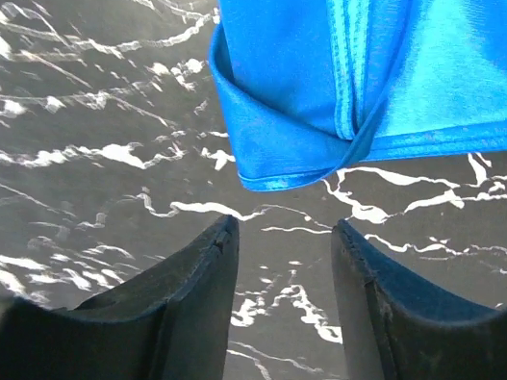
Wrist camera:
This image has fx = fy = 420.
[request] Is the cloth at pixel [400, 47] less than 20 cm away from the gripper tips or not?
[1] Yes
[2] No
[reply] 1
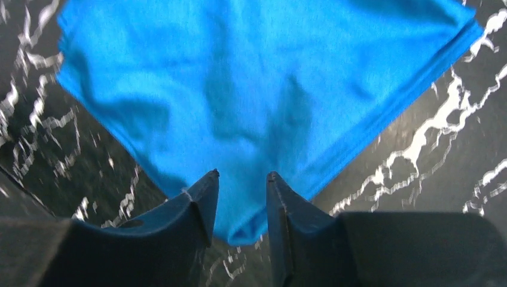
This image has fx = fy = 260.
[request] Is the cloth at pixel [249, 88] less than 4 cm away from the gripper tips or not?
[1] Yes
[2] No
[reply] 2
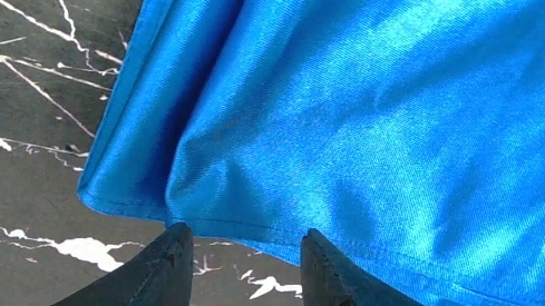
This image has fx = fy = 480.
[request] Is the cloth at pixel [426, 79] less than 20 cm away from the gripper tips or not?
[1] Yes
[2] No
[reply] 1
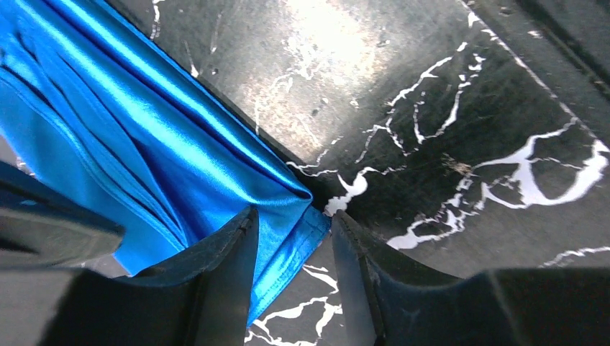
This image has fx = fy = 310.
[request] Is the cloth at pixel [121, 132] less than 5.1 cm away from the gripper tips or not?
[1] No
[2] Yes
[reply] 1
